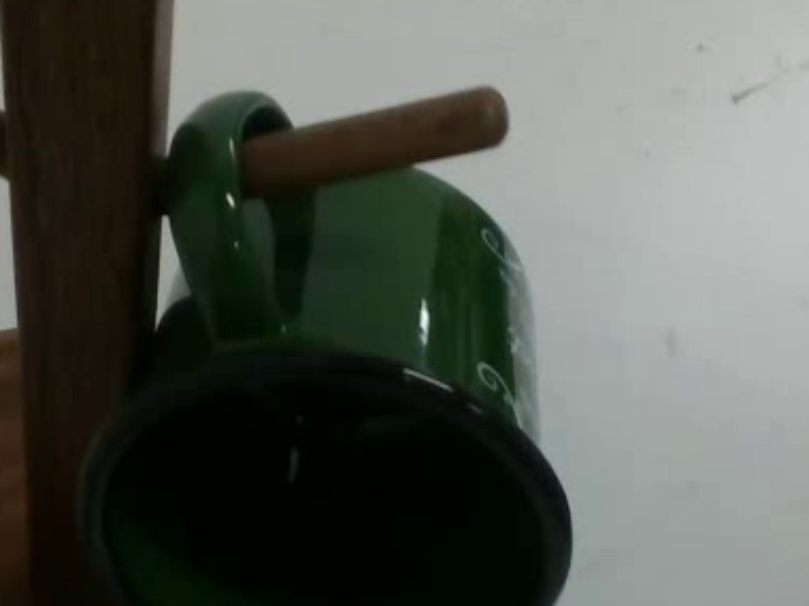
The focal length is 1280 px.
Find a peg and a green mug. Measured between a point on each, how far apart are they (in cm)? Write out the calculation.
Peg: at (371, 137), depth ~ 20.1 cm
Green mug: at (328, 462), depth ~ 29.0 cm
Gap across the image ~ 5.0 cm
Depth gap = 29.0 - 20.1 = 8.9 cm
Straight-line distance = sqrt(gap across the image**2 + depth gap**2) = sqrt(5.0**2 + 8.9**2) = 10.2 cm
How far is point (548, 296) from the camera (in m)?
0.430
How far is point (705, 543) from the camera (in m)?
0.381
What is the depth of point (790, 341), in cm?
44.1
